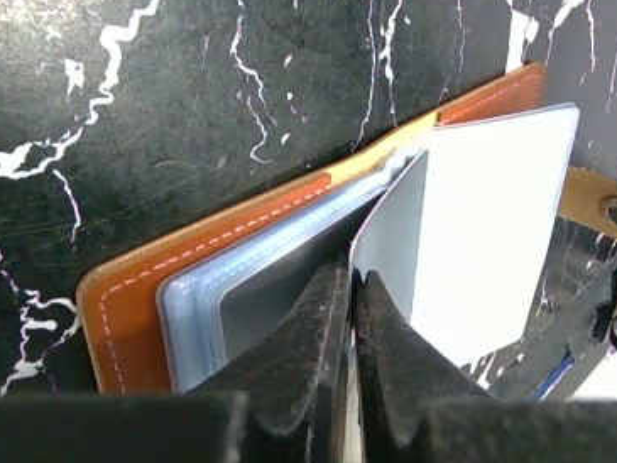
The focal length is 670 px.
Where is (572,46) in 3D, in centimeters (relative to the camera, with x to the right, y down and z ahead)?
(9.1, -6.4, 21.9)

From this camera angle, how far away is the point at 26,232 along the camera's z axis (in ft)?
0.341

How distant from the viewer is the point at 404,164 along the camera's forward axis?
0.168m

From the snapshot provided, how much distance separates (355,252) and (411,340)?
0.058 m

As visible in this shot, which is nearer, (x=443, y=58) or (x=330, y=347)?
(x=330, y=347)

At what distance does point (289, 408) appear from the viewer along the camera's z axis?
0.246 ft

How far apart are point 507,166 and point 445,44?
0.170ft

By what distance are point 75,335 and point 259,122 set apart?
0.167 ft

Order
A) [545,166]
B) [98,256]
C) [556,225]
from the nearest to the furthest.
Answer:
1. [98,256]
2. [545,166]
3. [556,225]

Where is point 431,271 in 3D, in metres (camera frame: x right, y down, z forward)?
(0.038, 0.012, 0.202)

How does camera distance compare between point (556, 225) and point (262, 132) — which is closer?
point (262, 132)

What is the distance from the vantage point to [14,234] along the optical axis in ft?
0.337

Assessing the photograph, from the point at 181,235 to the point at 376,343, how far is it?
0.046 metres

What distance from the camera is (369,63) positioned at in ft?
0.474

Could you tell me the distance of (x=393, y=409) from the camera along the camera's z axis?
7.1cm

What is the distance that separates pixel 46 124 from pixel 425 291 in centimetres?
13.5

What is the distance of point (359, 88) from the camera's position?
146 mm

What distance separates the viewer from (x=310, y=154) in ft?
0.472

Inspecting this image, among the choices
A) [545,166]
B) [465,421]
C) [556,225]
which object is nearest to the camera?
[465,421]

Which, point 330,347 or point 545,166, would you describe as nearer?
point 330,347

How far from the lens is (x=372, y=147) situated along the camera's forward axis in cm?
15.6

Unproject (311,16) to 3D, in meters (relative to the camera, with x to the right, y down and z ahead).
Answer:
(0.001, -0.041, 0.126)

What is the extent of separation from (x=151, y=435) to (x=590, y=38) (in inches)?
9.27
